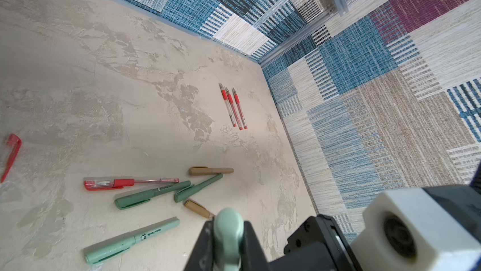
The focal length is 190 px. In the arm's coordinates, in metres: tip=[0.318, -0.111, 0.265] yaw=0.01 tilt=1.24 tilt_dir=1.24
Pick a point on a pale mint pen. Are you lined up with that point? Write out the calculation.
Pale mint pen: pixel (99, 252)
Going straight down, the gripper lands at: (88, 258)
Error right in the picture ≈ 0.010 m
Error up in the picture ≈ 0.006 m
Picture right, in the arm's axes = (cos(yaw), sin(yaw)) = (cos(0.01), sin(0.01)) = (1.000, 0.010)
Picture up, in the arm's axes = (-sin(yaw), cos(yaw)) = (-0.010, 1.000)
Move = error right · picture right + error up · picture up = 0.010 · (1.000, 0.010) + 0.006 · (-0.010, 1.000) = (0.010, 0.006) m
Goal = tip + move = (0.318, -0.111) + (0.010, 0.006) = (0.328, -0.105) m
Distance to move = √(0.010² + 0.006²) = 0.012 m
Lined up (within 0.02 m)? 0.012 < 0.02, so yes
